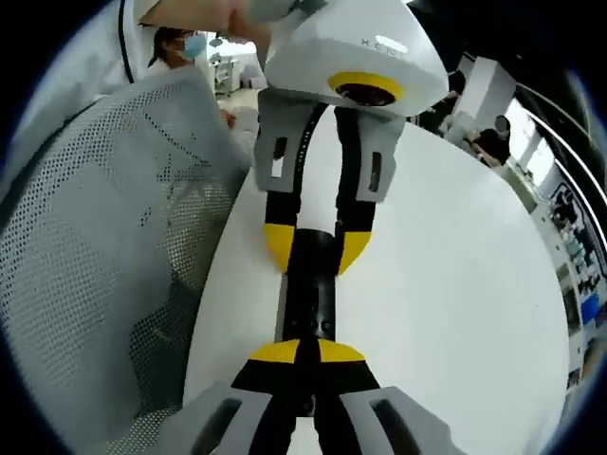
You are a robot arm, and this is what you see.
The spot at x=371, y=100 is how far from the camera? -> 6.2 centimetres
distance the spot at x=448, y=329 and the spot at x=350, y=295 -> 12.2 centimetres
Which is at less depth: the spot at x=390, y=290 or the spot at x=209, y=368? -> the spot at x=209, y=368
